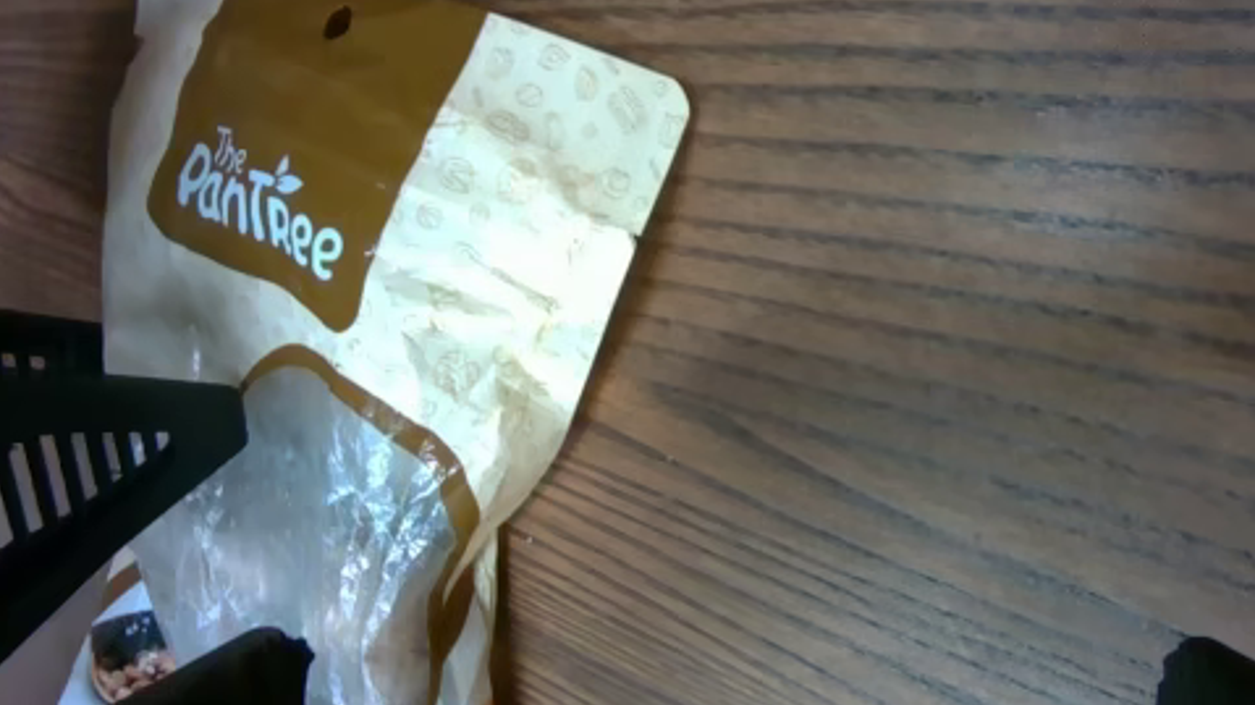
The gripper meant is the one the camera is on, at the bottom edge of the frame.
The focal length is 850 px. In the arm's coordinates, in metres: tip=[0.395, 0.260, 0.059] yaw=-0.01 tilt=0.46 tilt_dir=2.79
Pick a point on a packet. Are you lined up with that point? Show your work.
Packet: at (391, 158)
Spot straight below the gripper: (909, 471)
Offset right in the image ≈ -0.094 m
Offset up in the image ≈ 0.053 m
Image right, in the arm's axes = (cos(yaw), sin(yaw)) = (cos(-0.01), sin(-0.01)) = (1.000, -0.010)
Image up, in the arm's axes = (-sin(yaw), cos(yaw)) = (0.010, 1.000)
Move = offset right × image right + offset up × image up = -0.094 × (1.000, -0.010) + 0.053 × (0.010, 1.000) = (-0.093, 0.054) m
Goal = tip + move = (0.395, 0.260) + (-0.093, 0.054) = (0.302, 0.314) m
Length of the move = √((-0.093)² + 0.054²) = 0.108 m
Lined up (within 0.02 m)? 0.108 ≥ 0.02, so no
